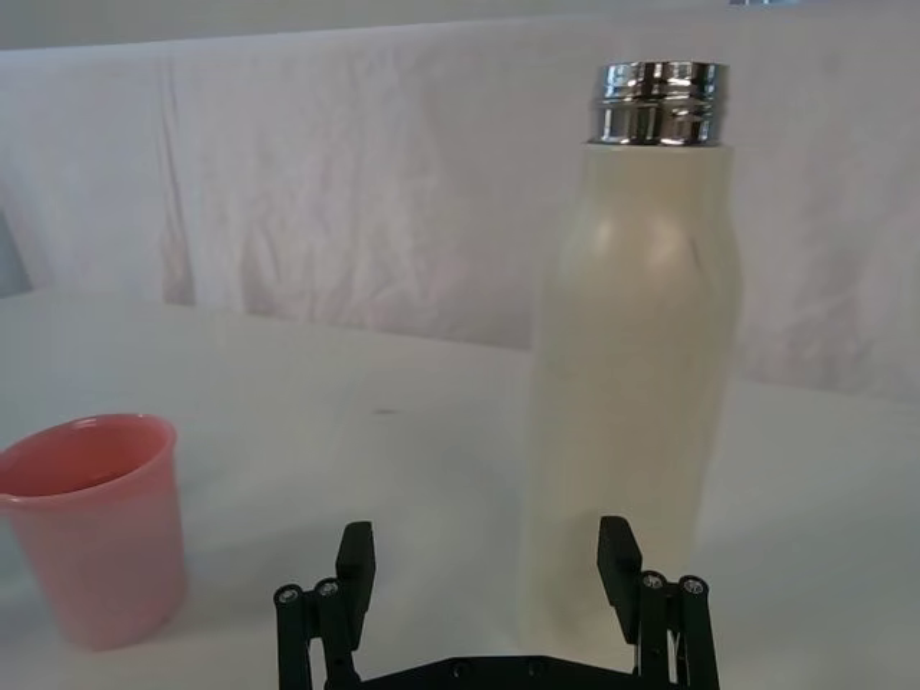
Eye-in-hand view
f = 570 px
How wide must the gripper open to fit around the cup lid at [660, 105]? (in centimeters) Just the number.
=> 2.3
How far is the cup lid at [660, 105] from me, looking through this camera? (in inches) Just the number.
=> 6.4
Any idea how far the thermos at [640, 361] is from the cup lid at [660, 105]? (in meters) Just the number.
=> 0.075
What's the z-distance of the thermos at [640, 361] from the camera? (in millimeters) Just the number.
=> 170
